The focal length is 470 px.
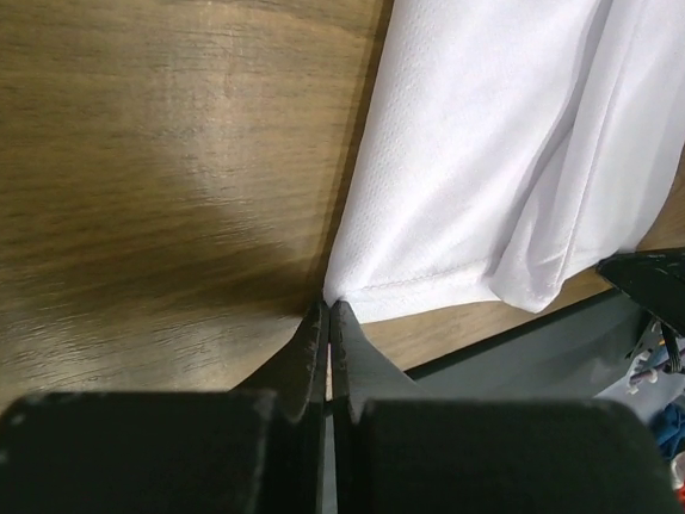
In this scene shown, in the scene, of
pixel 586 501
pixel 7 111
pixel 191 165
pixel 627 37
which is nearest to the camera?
pixel 586 501

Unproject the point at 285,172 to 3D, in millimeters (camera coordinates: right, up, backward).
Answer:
(-15, 22, -121)

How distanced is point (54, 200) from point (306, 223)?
6.3cm

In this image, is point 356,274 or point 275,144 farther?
point 356,274

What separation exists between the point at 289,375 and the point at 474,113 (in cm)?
10.3

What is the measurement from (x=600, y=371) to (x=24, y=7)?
420mm

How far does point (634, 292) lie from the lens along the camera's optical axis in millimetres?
259

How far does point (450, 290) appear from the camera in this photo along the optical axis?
18.6 cm

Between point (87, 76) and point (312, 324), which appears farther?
point (312, 324)

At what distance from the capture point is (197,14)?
91mm

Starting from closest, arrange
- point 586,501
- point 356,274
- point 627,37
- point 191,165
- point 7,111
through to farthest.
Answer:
point 586,501 < point 7,111 < point 191,165 < point 356,274 < point 627,37

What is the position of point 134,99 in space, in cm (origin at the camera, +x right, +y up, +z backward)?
(-4.2, 3.2, -9.2)

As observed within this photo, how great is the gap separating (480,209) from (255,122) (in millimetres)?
96

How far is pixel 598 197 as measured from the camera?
22.5 centimetres

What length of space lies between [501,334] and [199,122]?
0.658ft

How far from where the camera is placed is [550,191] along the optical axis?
0.187 meters

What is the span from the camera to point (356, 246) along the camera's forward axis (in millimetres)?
142

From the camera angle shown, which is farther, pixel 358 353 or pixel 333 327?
pixel 333 327

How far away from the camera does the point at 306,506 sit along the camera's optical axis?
0.066 m

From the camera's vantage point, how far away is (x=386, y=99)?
0.125 metres

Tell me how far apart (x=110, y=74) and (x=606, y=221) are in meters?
0.240

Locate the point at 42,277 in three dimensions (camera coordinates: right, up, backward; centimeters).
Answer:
(-6.4, -0.4, -9.7)

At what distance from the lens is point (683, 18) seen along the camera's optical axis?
0.195 meters
